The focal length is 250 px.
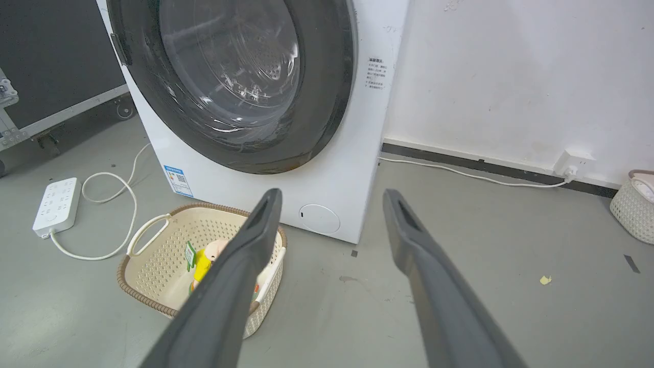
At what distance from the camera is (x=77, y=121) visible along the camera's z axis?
3.866ft

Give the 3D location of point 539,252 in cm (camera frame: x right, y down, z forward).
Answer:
(63.2, 21.5, 72.4)

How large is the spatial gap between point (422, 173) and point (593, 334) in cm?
65.0

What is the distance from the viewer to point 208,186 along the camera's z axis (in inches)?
28.55

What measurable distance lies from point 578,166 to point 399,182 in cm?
63.3

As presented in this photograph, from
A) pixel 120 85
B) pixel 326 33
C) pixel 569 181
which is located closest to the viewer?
pixel 326 33

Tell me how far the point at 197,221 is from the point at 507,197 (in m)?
1.032

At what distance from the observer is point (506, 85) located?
2.690 ft

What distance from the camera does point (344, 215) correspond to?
629 mm

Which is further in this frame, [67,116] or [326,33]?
[67,116]

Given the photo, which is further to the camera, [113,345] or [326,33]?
[113,345]

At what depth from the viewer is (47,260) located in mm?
631

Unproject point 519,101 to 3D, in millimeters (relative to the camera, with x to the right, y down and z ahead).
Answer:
(659, -267, 836)

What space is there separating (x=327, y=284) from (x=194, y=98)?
0.538 m

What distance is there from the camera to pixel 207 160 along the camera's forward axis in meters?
0.654

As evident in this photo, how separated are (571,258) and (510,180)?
35.7 centimetres

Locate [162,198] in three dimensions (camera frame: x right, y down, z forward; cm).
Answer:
(-54.8, 5.9, 83.0)

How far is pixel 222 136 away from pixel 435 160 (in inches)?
33.41

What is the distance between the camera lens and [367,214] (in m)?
0.814

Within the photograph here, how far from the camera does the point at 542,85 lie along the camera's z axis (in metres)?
0.789

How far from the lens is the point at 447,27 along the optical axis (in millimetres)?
776

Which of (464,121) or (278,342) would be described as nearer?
(278,342)

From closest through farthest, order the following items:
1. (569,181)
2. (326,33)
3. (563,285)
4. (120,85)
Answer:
(326,33)
(563,285)
(569,181)
(120,85)
